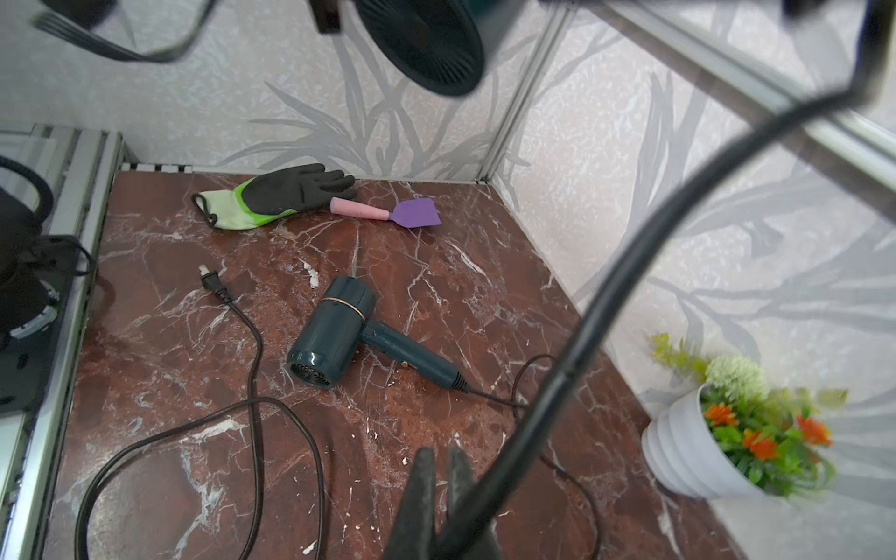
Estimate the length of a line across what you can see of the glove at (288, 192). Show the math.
Physical span ≈ 23.8 cm
Edge pixels: (203, 216), (351, 175)
Span in pixels = √((351 - 203)² + (216 - 175)²) = 154 px
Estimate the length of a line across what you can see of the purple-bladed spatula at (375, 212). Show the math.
Physical span ≈ 19.5 cm
Edge pixels: (331, 212), (437, 213)
Span in pixels = √((437 - 331)² + (213 - 212)²) = 106 px
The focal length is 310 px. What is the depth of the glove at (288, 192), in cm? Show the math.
Distance = focal length · physical span / span in pixels = 310 · 23.8 / 154 = 47.9 cm
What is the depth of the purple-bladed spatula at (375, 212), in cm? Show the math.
Distance = focal length · physical span / span in pixels = 310 · 19.5 / 106 = 57.0 cm
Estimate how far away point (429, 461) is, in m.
0.083
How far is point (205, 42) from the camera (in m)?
0.460
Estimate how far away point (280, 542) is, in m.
0.286
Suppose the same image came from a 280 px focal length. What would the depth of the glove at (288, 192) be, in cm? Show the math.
Distance = focal length · physical span / span in pixels = 280 · 23.8 / 154 = 43.3 cm
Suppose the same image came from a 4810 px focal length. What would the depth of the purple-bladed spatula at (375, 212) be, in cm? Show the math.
Distance = focal length · physical span / span in pixels = 4810 · 19.5 / 106 = 884.9 cm
